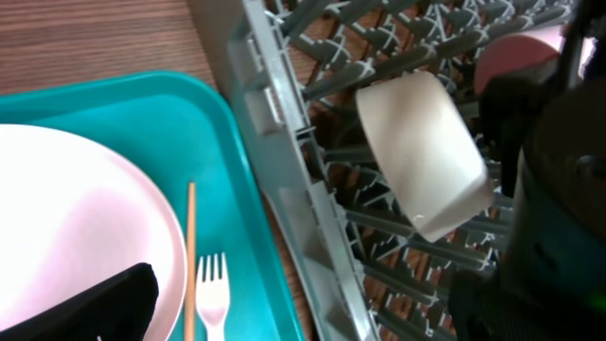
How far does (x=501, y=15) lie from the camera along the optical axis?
12.58 inches

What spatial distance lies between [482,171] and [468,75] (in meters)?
0.190

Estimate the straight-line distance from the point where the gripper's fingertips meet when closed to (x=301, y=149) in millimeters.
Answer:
82

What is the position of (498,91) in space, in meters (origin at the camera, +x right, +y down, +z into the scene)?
(0.110, -0.045, 0.173)

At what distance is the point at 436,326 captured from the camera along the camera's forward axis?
11.86 inches

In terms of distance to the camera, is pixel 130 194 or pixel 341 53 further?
pixel 341 53

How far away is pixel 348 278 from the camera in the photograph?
171 millimetres

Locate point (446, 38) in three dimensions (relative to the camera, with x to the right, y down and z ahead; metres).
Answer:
(0.143, -0.133, 0.306)

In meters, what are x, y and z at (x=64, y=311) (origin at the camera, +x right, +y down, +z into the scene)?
(-0.050, 0.029, 0.063)

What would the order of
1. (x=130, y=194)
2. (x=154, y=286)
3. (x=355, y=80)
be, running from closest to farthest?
(x=154, y=286) → (x=355, y=80) → (x=130, y=194)

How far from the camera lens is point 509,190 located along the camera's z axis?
0.611 feet

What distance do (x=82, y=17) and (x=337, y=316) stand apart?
0.267 m

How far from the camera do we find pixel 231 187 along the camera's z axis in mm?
244

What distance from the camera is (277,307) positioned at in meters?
0.252

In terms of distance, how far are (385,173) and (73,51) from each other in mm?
220

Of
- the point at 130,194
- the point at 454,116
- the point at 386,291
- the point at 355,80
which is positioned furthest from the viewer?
the point at 386,291

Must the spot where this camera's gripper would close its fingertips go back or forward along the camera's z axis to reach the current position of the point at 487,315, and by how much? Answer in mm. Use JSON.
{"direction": "back", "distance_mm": 18}

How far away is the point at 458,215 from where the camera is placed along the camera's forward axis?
0.592ft

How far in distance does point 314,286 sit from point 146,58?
0.669 ft

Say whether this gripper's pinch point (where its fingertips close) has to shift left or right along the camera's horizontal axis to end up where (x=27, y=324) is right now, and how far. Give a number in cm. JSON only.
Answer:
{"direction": "left", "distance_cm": 5.2}

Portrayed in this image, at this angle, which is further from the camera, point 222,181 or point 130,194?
point 222,181

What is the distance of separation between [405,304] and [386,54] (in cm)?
23.7

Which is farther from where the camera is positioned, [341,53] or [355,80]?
[341,53]

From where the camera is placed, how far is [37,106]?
0.188m

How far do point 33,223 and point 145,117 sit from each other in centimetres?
9.5

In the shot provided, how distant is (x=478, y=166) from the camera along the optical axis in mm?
168

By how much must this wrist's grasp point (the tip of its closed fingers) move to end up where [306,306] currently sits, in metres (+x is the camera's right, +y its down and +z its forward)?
(0.003, 0.082, 0.169)
